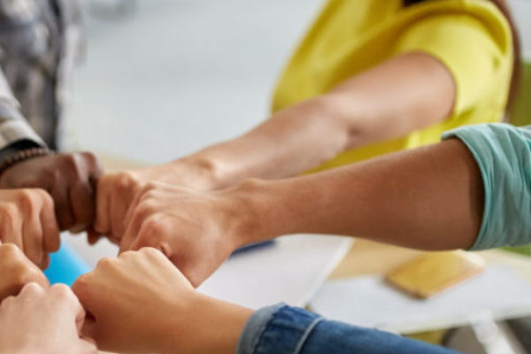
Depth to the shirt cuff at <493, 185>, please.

1.25 metres.

